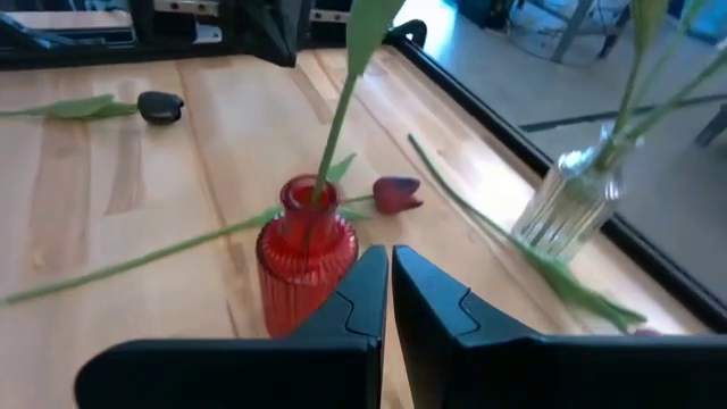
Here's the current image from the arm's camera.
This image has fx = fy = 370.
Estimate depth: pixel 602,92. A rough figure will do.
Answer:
About 104 inches.
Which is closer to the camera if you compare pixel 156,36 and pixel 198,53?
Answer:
Going with pixel 156,36.
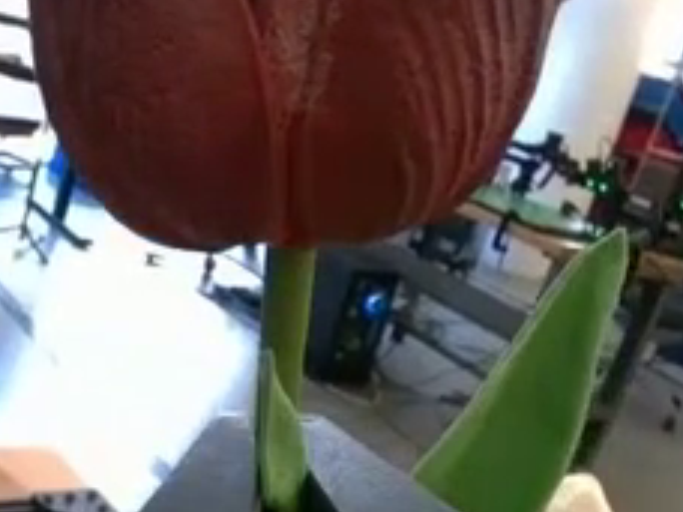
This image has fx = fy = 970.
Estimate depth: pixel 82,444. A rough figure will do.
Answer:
About 106 inches.
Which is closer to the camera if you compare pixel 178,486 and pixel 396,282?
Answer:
Going with pixel 178,486.
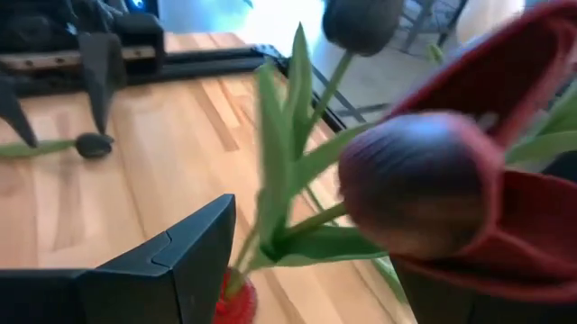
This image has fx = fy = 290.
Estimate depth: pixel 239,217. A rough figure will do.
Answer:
About 15 inches.
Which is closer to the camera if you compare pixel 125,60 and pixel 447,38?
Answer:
Going with pixel 125,60.
